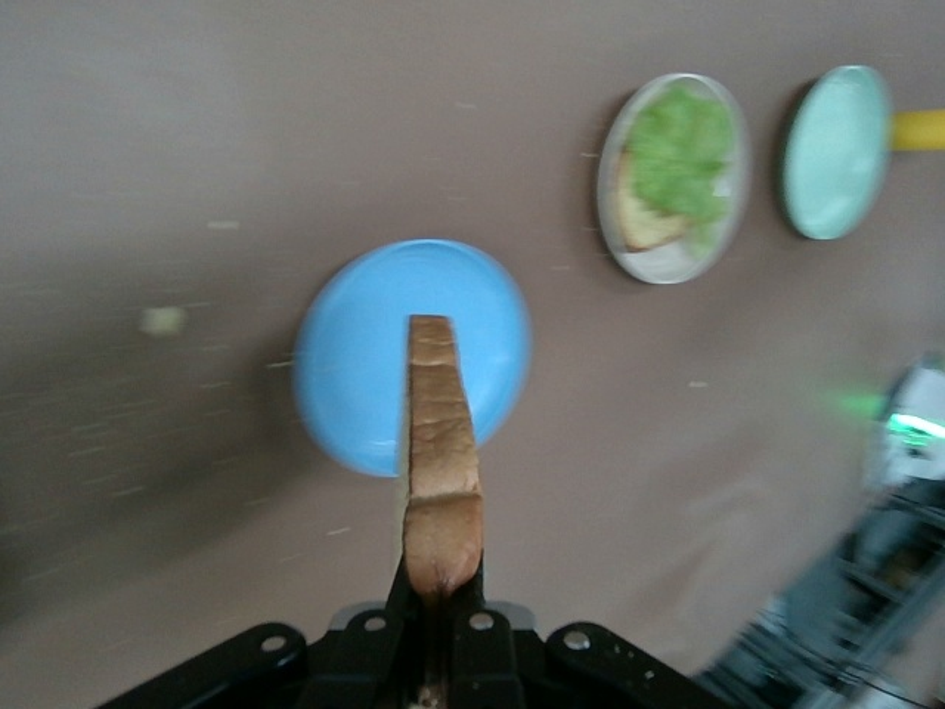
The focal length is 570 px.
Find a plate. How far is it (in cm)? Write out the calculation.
Location: (674, 262)
Edges: (673, 74), (673, 282)
Span in pixels = 282 − 74 = 208 px
Real span ≈ 19.9 cm
Distance from the camera = focal length × real span ÷ span in pixels = 570 × 19.9 ÷ 208 = 54.5 cm
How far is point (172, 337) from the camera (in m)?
0.388
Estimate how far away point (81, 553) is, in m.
0.395
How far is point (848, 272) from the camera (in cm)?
81.6
